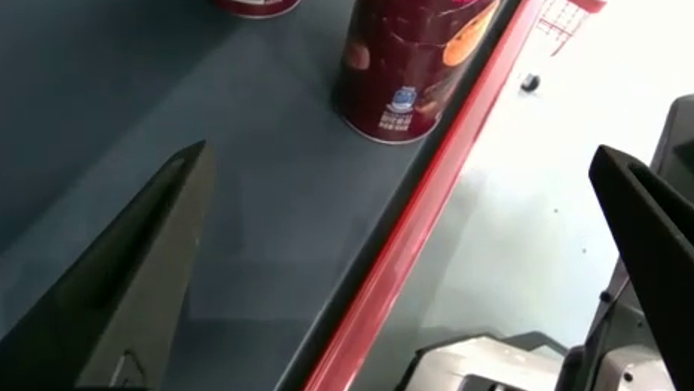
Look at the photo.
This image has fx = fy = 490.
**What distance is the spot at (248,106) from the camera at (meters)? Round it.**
0.27

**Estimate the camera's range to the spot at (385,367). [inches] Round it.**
44

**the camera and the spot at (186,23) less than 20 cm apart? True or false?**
False

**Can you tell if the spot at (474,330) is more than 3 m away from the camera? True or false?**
False

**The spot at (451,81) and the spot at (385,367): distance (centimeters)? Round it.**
99

